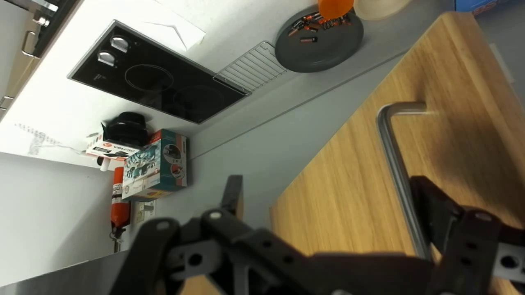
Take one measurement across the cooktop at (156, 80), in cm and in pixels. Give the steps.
Physical size: about 48.2 cm
Opposite edges: (91, 48), (219, 112)
Size in the image = sqrt((219 - 91)^2 + (112 - 48)^2) = 143 px
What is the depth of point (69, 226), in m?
1.383
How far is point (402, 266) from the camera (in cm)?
9.1
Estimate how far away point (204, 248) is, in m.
0.113
